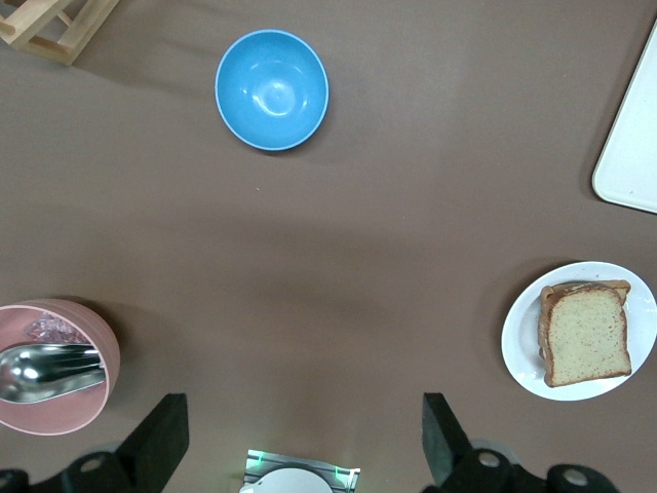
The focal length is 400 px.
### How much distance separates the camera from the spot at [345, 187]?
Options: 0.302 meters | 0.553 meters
0.553 meters

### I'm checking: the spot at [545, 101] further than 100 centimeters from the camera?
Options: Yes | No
No

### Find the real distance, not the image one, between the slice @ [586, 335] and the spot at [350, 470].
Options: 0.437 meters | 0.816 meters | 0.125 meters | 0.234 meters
0.437 meters

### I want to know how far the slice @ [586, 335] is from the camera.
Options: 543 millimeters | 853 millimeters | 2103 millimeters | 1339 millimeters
543 millimeters

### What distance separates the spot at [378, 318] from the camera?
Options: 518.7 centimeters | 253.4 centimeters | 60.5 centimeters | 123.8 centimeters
60.5 centimeters

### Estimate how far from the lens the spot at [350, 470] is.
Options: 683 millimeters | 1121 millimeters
683 millimeters

